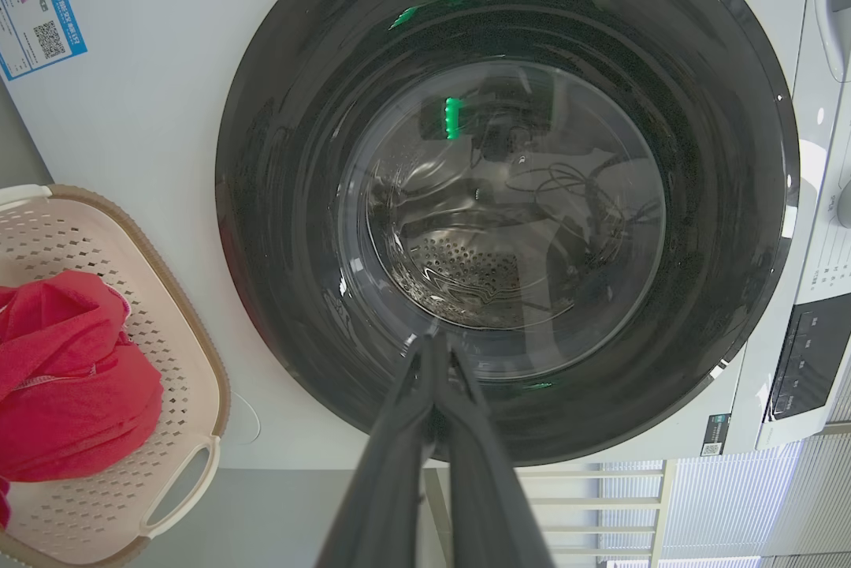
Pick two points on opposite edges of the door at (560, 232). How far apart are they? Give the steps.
True span ~ 45.6 cm
Edge pixels: (221, 232), (783, 232)
Apparent span = 783 - 221 = 562 px
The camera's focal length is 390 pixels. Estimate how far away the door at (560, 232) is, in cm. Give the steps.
Depth = focal length * true span / apparent span = 390 * 45.6 / 562 = 31.6 cm
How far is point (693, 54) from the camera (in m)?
0.256
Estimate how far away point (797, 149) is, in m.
0.266
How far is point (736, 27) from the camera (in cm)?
24.5
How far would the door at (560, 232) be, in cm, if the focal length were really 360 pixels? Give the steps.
Depth = focal length * true span / apparent span = 360 * 45.6 / 562 = 29.2 cm
